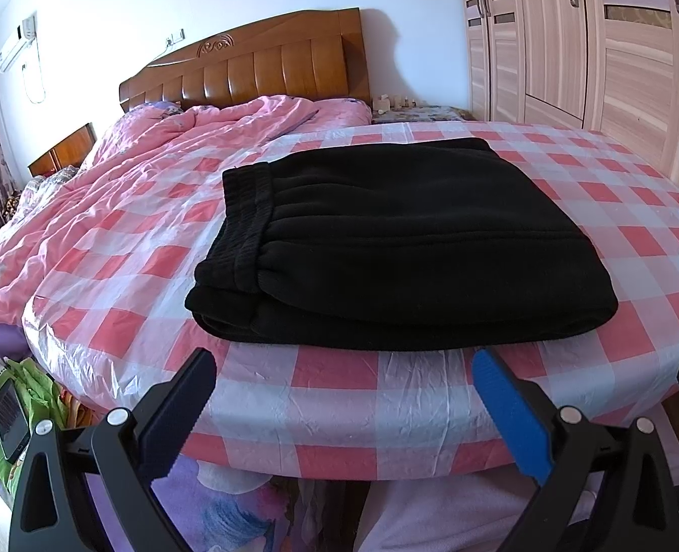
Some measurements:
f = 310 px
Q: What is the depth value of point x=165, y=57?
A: It's 1483 mm away.
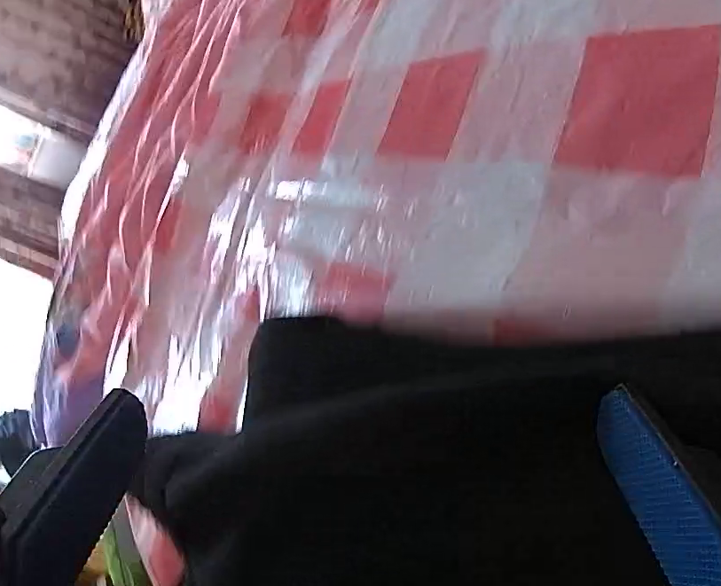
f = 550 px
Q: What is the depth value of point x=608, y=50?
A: It's 173 mm away.
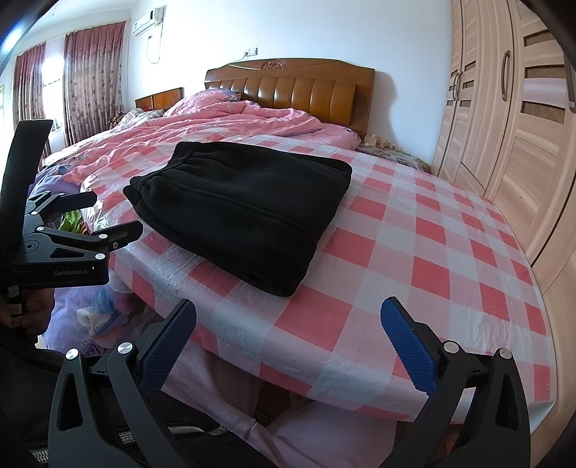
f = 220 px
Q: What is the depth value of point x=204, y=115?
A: It's 1270 mm away.
